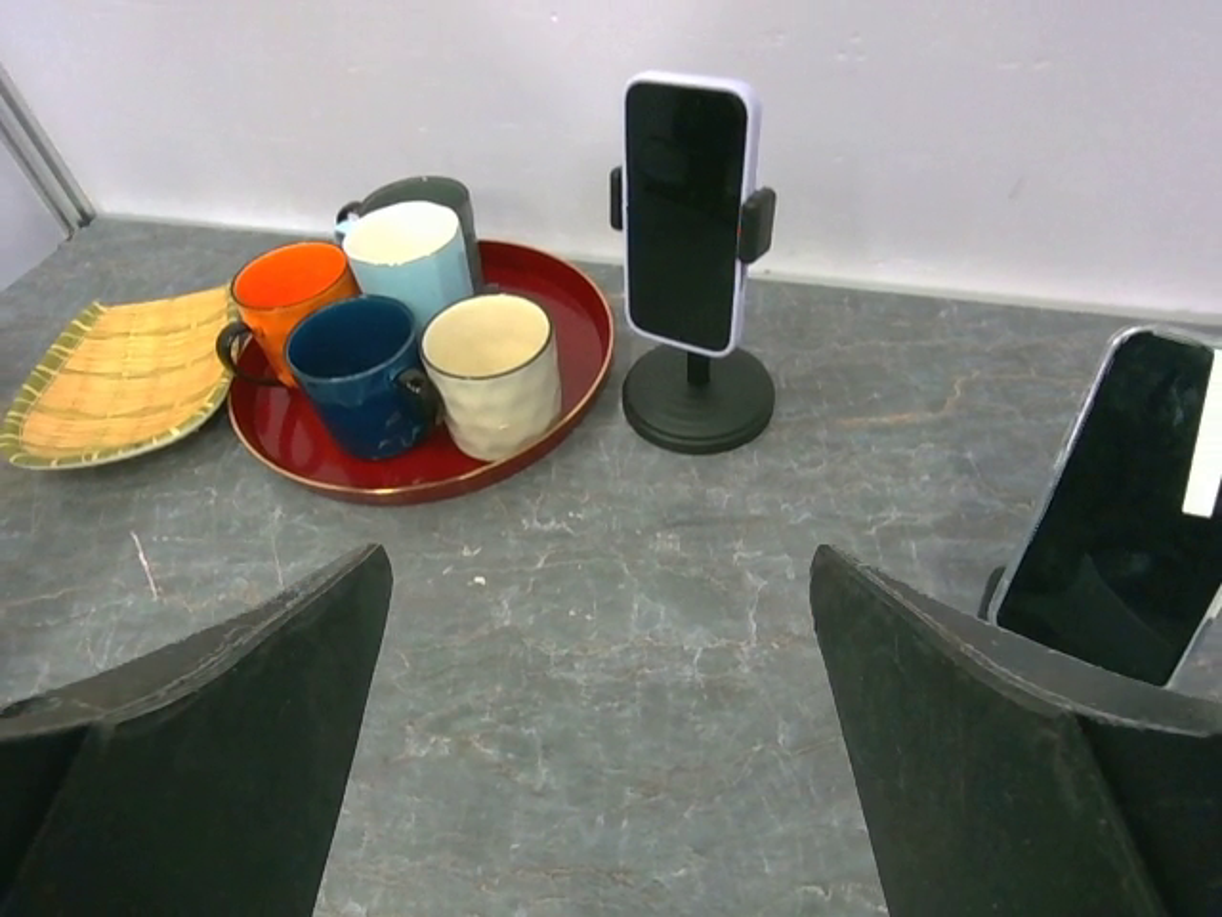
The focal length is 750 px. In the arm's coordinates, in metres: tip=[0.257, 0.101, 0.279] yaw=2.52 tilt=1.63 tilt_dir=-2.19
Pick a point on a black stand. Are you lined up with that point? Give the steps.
Black stand: at (690, 402)
Going straight down, the gripper lands at: (647, 904)
Gap right in the image ≈ 0.044 m
Gap up in the image ≈ 0.315 m
Image right, in the arm's axes = (cos(yaw), sin(yaw)) = (cos(2.52), sin(2.52)) = (-0.813, 0.582)
Image up, in the arm's axes = (-sin(yaw), cos(yaw)) = (-0.582, -0.813)
Move = gap right * image right + gap up * image up = 0.044 * (-0.813, 0.582) + 0.315 * (-0.582, -0.813) = (-0.219, -0.230) m
New position = tip + move = (0.257, 0.101) + (-0.219, -0.230) = (0.038, -0.129) m
Length of the move = sqrt((-0.219)^2 + (-0.230)^2) = 0.318 m
Lined up (within 0.02 m)? 0.318 >= 0.02, so no
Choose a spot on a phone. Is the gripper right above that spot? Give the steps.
Phone: at (690, 125)
Going straight down, the gripper lands at: (647, 904)
Gap right in the image ≈ 0.042 m
Gap up in the image ≈ 0.290 m
Image right, in the arm's axes = (cos(yaw), sin(yaw)) = (cos(2.52), sin(2.52)) = (-0.813, 0.582)
Image up, in the arm's axes = (-sin(yaw), cos(yaw)) = (-0.582, -0.813)
Move = gap right * image right + gap up * image up = 0.042 * (-0.813, 0.582) + 0.290 * (-0.582, -0.813) = (-0.203, -0.211) m
New position = tip + move = (0.257, 0.101) + (-0.203, -0.211) = (0.054, -0.110) m
Length of the move = sqrt((-0.203)^2 + (-0.211)^2) = 0.293 m
Lined up (within 0.02 m)? 0.293 >= 0.02, so no
